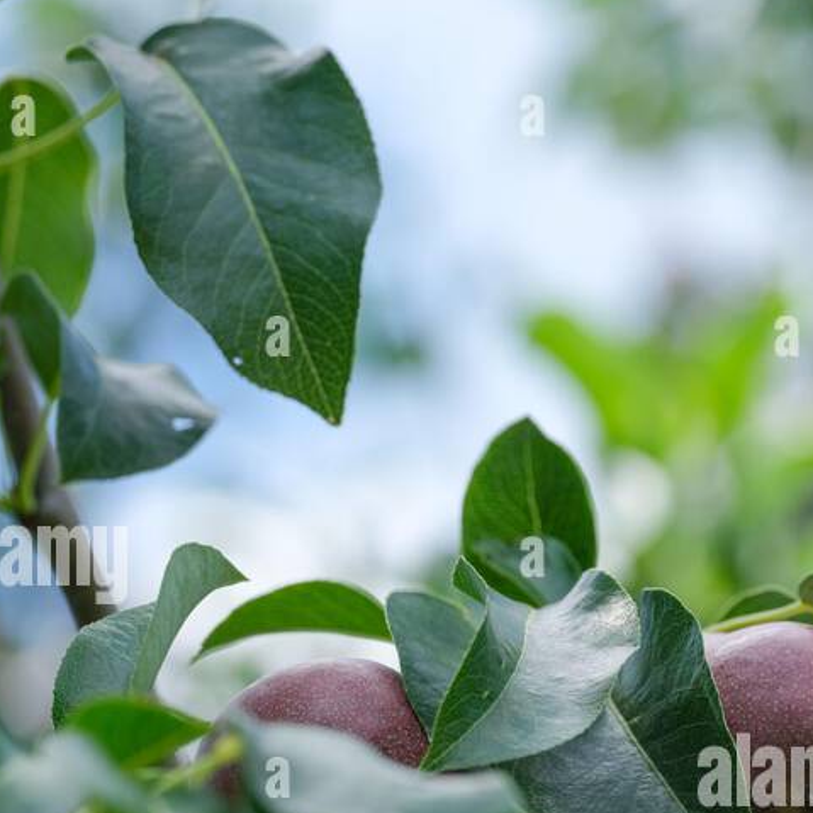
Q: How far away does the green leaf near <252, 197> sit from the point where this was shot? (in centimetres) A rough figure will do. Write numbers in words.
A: Seventy-two centimetres.
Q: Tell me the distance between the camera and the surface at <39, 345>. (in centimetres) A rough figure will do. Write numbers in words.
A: Seventy-seven centimetres.
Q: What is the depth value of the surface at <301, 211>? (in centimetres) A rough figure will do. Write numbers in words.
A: Seventy-two centimetres.
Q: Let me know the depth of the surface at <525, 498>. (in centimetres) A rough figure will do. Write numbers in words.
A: Seventy-six centimetres.
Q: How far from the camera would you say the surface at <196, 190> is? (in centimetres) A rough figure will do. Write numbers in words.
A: Seventy-two centimetres.
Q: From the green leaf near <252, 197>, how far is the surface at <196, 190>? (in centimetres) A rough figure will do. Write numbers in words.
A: One centimetre.
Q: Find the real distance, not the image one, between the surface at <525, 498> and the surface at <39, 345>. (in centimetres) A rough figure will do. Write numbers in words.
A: Eleven centimetres.
